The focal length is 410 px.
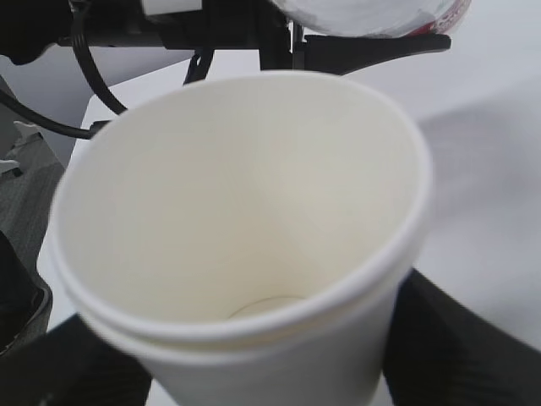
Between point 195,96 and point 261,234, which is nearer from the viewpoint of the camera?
point 195,96

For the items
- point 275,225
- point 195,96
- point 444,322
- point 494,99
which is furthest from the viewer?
point 494,99

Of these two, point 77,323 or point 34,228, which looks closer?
point 77,323

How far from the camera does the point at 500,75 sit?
0.391 metres

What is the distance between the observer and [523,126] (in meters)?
0.318

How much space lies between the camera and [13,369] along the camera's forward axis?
2.61 inches

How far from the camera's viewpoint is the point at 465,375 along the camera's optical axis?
0.072 meters

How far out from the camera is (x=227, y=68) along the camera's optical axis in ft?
2.050

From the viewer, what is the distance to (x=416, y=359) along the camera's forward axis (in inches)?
3.46

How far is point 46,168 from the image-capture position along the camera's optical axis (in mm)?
1903

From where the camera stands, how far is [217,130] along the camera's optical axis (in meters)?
0.108

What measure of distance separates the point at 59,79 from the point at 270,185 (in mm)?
725

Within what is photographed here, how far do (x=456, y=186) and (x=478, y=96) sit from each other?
13.4cm

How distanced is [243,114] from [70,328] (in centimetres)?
6.1

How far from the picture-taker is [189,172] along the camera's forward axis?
0.362 ft

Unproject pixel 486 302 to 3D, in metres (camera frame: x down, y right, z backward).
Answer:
(0.057, 0.106, -0.208)

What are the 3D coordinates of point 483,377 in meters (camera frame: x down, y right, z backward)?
(0.030, 0.034, -0.067)

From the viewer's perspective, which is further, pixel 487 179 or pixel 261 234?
pixel 487 179

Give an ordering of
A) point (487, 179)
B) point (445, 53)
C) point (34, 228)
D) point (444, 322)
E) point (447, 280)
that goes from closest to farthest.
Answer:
point (444, 322) → point (447, 280) → point (487, 179) → point (445, 53) → point (34, 228)

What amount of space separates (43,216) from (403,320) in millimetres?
1707

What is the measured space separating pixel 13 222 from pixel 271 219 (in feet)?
5.779

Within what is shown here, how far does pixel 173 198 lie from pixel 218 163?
0.59 inches

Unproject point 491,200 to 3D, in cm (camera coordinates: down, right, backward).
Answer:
(0.8, 13.9, -26.4)
